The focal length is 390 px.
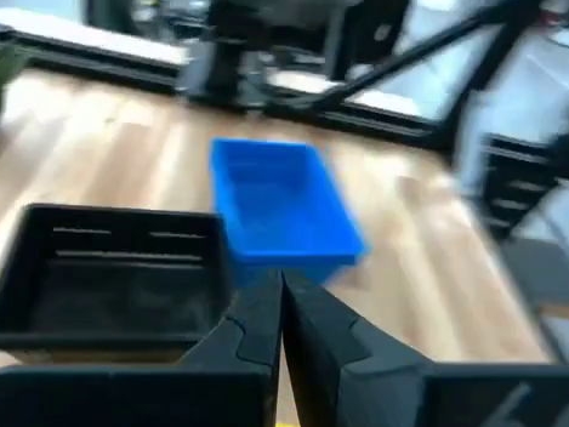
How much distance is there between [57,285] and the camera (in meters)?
0.304

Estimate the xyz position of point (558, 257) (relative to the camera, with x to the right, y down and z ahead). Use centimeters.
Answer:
(132.9, 21.7, 201.8)

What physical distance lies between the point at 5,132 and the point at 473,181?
0.618 metres

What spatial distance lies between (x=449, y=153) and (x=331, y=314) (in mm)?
642

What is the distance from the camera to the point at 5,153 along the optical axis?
399 mm

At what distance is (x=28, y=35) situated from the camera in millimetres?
562

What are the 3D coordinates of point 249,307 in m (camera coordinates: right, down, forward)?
(-0.007, 0.019, 0.077)

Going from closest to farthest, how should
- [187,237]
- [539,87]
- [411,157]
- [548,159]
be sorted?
[187,237], [411,157], [548,159], [539,87]

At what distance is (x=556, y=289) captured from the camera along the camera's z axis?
1.825m

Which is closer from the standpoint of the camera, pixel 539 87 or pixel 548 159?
pixel 548 159

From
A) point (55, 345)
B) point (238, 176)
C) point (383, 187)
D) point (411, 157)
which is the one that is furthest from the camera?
point (411, 157)

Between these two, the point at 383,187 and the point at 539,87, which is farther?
the point at 539,87

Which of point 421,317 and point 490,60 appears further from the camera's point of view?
point 490,60

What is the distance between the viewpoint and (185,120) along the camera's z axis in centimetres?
53.3

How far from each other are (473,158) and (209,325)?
47.4 cm

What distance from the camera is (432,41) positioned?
0.549m

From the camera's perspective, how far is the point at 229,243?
0.310 meters

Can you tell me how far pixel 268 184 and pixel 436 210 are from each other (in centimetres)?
23.8

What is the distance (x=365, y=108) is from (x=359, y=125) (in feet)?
0.193

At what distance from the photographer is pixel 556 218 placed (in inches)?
89.32

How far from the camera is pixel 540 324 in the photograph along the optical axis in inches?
17.08

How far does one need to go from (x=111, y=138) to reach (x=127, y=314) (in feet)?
0.824

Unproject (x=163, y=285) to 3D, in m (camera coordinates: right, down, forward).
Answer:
(-0.106, 0.063, 0.332)
